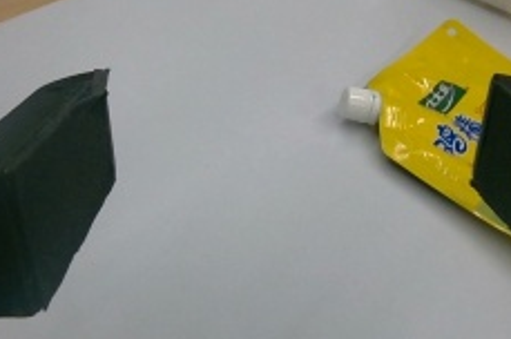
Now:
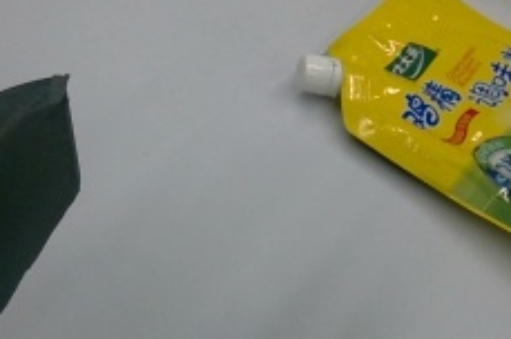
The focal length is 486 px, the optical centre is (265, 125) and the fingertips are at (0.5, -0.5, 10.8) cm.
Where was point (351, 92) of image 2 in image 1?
[388, 121]
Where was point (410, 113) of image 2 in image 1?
[441, 141]
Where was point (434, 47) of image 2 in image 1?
[463, 86]
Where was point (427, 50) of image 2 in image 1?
[457, 87]
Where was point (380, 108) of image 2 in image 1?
[414, 135]
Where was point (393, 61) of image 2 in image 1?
[426, 96]
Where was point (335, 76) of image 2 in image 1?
[375, 106]
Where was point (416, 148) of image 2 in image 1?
[445, 171]
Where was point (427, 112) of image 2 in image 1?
[456, 141]
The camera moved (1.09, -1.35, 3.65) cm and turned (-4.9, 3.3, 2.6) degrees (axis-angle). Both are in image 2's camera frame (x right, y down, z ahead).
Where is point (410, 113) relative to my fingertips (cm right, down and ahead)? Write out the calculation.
Same point in image 1: (441, 141)
Lens distortion: small
Corrected for the turn = (441, 141) rotated by (4.9, -3.3, -2.6) degrees = (410, 92)
Shift in y = 92 - 113 = -21 px
Pixels from centre = 92 - 125 = -33 px
Depth = (focal length * move down - pixels from centre * move ahead) / shift = (486 * (-1.35) - (-33) * 3.65) / (-21) = (-656.1 - (-120.45)) / (-21) = -535.65 / (-21) = 25.5 cm
Right of the camera = (x - centre x) * depth / focal length = (410 - 265) * 25.5 / 486 = 7.6 cm
Down from the camera = (y - centre y) * depth / focal length = (113 - 125) * 25.5 / 486 = -0.6 cm
Offset = (right, down, depth) - fingertips = (7.6, -0.6, 25.5) - (0.5, -0.5, 10.8) = (7.1, -0.1, 14.7) cm
If I closed now, would that point be between the fingertips? no
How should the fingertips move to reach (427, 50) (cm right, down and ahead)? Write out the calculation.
Same point in image 1: (457, 87)
Lens distortion: small
Corrected for the turn = (457, 87) rotated by (4.9, -3.3, -2.6) degrees = (424, 38)
Shift in y = 38 - 50 = -12 px
Pixels from centre = 38 - 125 = -87 px
Depth = (focal length * move down - pixels from centre * move ahead) / shift = (486 * (-1.35) - (-87) * 3.65) / (-12) = (-656.1 - (-317.55)) / (-12) = -338.55 / (-12) = 28.2 cm
Right of the camera = (x - centre x) * depth / focal length = (427 - 265) * 28.2 / 486 = 9.4 cm
Down from the camera = (y - centre y) * depth / focal length = (50 - 125) * 28.2 / 486 = -4.4 cm
Offset = (right, down, depth) - fingertips = (9.4, -4.4, 28.2) - (0.5, -0.5, 10.8) = (8.9, -3.9, 17.4) cm
If I closed now, would that point be between the fingertips? no
